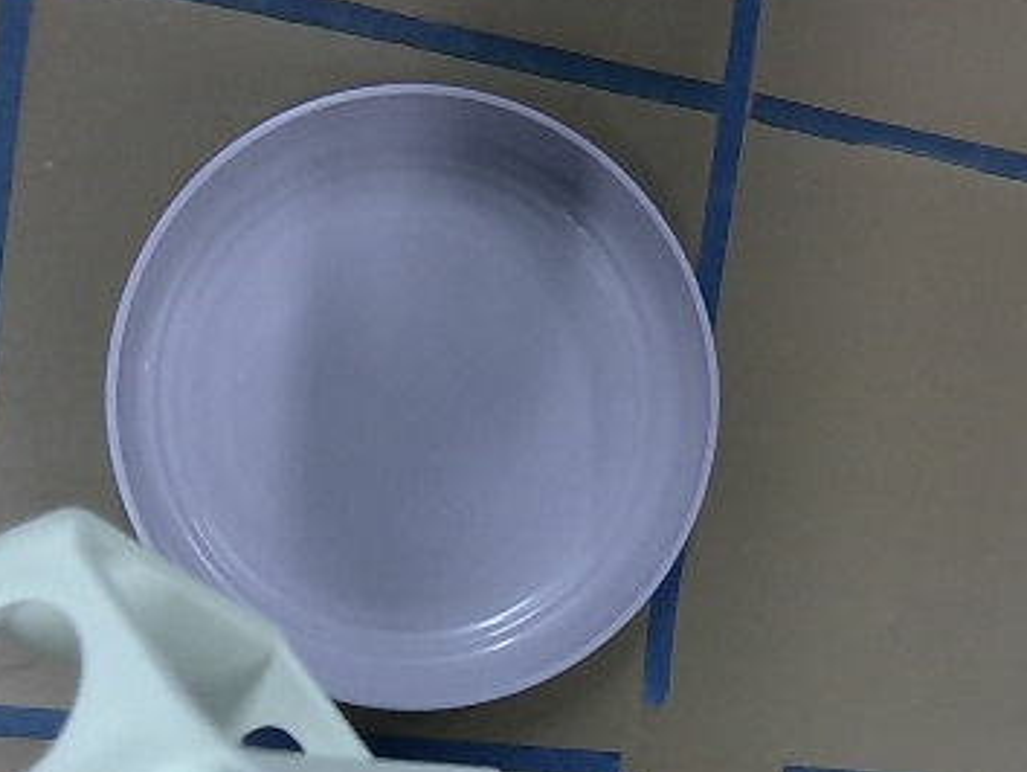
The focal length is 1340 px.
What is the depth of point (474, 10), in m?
0.448
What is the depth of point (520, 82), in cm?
45.4
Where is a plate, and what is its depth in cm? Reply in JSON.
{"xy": [413, 370], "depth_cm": 44.8}
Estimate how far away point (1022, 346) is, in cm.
51.1
